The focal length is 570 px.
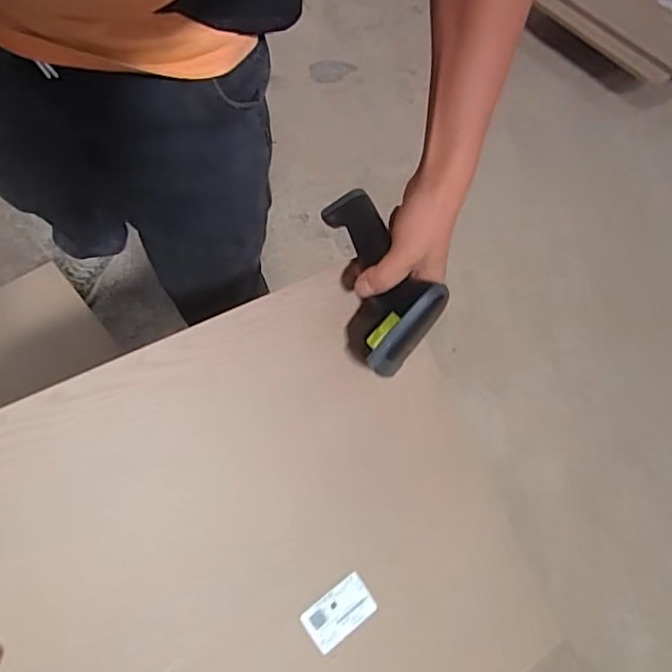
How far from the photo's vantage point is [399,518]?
52.8cm

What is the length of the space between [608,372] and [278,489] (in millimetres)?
1122

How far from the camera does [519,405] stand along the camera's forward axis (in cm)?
126.1

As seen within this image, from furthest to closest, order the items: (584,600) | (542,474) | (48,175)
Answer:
(542,474)
(584,600)
(48,175)

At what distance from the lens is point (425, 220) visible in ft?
1.59

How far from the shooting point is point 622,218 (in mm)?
1712

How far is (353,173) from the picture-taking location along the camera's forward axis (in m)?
1.65

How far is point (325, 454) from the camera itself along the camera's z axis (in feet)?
1.72

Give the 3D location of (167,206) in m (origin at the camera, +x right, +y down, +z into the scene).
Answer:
(-0.178, -0.136, 0.605)

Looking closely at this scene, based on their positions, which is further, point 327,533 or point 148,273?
point 148,273

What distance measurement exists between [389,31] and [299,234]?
3.695 feet

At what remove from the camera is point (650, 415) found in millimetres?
1318

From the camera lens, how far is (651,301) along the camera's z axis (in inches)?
60.15

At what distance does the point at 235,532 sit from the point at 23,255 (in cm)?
120.7

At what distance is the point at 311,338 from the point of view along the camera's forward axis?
20.86 inches

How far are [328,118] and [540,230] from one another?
72.9 cm

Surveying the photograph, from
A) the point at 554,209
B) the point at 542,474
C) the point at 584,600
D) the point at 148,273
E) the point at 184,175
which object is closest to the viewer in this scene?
the point at 184,175

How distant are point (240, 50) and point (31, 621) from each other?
51.3 centimetres

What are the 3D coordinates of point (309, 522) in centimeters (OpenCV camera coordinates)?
(-2.3, 16.7, 51.2)

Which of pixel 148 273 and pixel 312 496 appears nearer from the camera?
pixel 312 496

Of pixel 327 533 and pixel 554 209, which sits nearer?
pixel 327 533

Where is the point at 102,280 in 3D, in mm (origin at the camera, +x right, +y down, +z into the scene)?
(-538, -127, 1322)

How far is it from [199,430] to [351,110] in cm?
155.5
